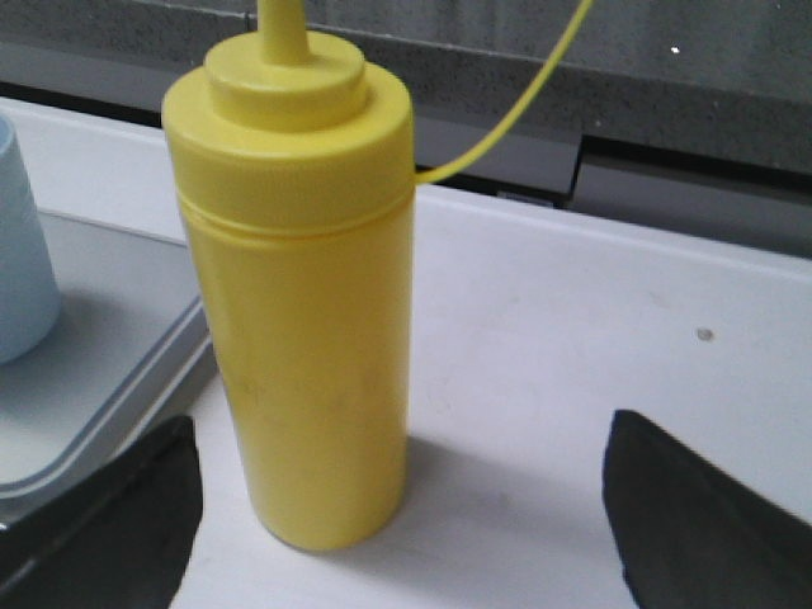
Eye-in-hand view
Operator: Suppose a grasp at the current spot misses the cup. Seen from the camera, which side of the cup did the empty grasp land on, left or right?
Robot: right
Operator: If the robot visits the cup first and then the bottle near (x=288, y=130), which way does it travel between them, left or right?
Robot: right
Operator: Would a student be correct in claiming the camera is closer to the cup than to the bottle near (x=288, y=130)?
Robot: no
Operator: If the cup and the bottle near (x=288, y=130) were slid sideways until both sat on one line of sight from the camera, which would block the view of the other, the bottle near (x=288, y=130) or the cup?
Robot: the bottle
